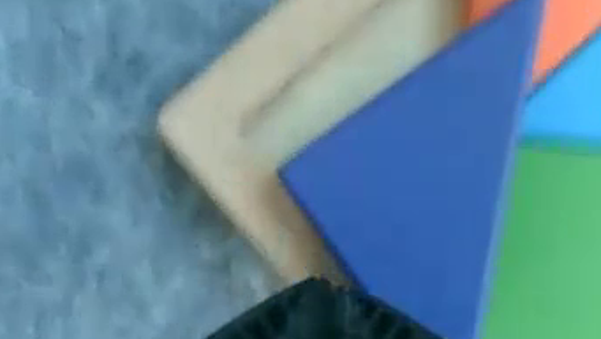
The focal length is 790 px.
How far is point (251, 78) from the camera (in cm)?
12.2
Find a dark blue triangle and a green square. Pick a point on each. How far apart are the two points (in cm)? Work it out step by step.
Dark blue triangle: at (404, 180), depth ≈ 11.7 cm
Green square: at (593, 281), depth ≈ 12.7 cm
Gap in the image plane ≈ 3.4 cm
Depth gap = 12.7 - 11.7 = 1.0 cm
Total distance = sqrt(gap in the image plane^2 + depth gap^2) = sqrt(3.4^2 + 1.0^2) = 3.5 cm
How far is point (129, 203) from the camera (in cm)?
13.0
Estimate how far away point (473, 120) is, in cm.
11.7
